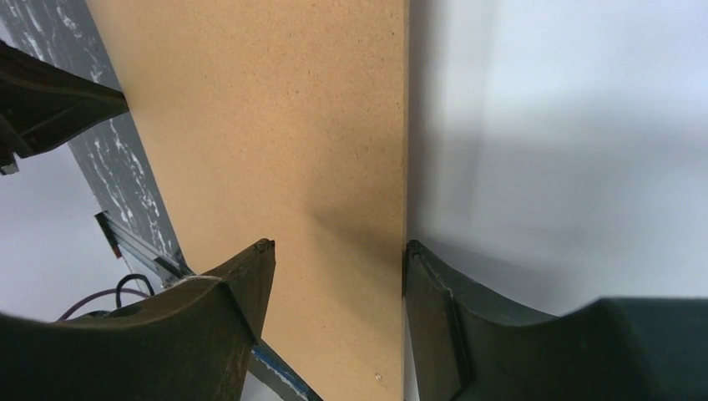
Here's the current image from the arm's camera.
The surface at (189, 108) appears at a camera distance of 9.3 inches.
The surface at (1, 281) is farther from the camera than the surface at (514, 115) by 17.0 inches.
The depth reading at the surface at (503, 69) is 4.3 inches.
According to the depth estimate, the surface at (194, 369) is 2.8 inches from the camera.
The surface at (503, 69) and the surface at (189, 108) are 7.9 inches apart.
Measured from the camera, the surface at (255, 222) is 9.4 inches away.
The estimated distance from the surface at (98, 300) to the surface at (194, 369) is 29.0 inches.
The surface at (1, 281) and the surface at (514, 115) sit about 29.3 inches from each other.
